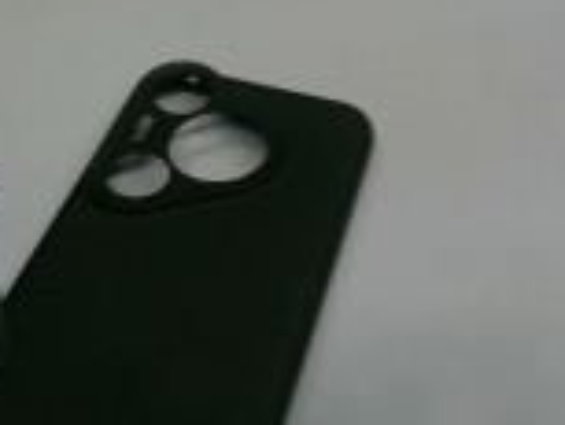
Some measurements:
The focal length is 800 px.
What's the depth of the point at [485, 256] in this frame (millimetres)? 226 millimetres.
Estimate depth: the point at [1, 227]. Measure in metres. 0.228 metres from the camera.
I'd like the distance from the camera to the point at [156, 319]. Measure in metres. About 0.199 metres from the camera.
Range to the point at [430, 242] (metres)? I'd estimate 0.228 metres.
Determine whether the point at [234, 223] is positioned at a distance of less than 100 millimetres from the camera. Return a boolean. False
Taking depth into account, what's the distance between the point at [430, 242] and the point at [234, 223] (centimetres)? They're about 5.6 centimetres apart.
